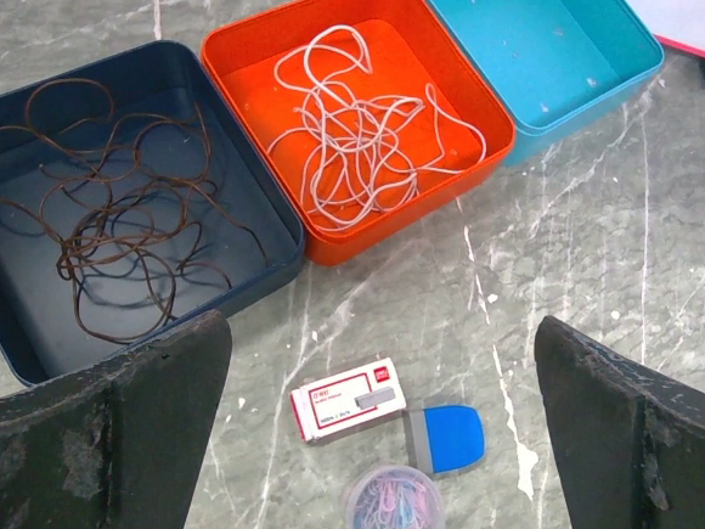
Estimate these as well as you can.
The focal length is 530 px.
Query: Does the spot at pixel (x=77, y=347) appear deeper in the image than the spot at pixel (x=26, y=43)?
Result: No
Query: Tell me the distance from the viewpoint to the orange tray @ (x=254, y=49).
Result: 42.6 centimetres
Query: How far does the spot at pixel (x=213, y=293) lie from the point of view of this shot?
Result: 38.4 centimetres
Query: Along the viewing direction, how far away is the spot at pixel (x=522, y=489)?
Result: 37.6 centimetres
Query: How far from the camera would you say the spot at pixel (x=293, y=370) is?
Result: 37.9 centimetres
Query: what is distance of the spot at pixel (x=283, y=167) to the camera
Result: 42.0 centimetres
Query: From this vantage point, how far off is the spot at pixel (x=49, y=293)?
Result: 37.1 centimetres
